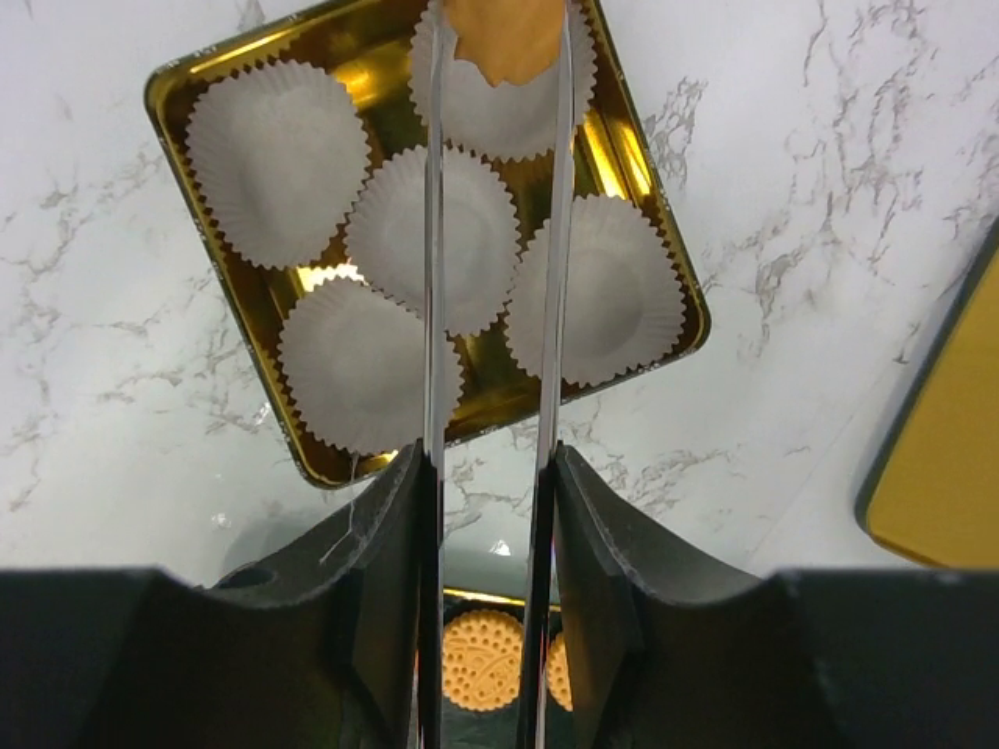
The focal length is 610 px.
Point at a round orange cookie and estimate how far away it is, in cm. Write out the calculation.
Pixel: (484, 643)
Opposite edges: (483, 610), (483, 710)
Apparent size = 710 - 610 = 100 px
True size ≈ 4.9 cm
Depth = focal length * true size / apparent size = 610 * 4.9 / 100 = 29.9 cm
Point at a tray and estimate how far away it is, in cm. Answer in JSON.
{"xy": [355, 38], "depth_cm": 24.0}
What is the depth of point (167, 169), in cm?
27.5
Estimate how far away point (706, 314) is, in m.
0.23
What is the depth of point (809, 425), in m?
0.29
